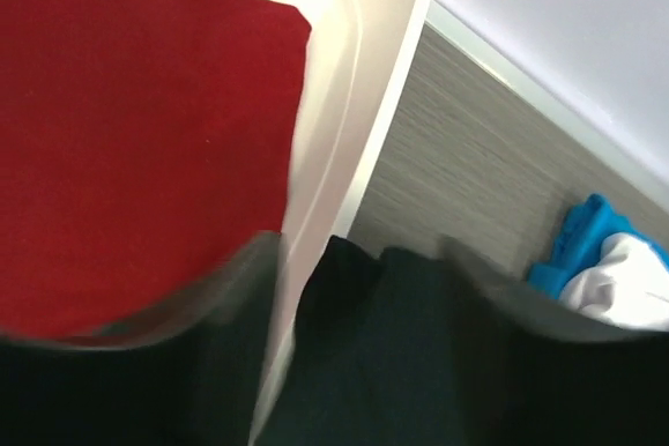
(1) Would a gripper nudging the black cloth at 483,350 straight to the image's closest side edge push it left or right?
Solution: Right
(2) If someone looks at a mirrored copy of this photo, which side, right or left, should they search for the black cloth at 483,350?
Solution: Left
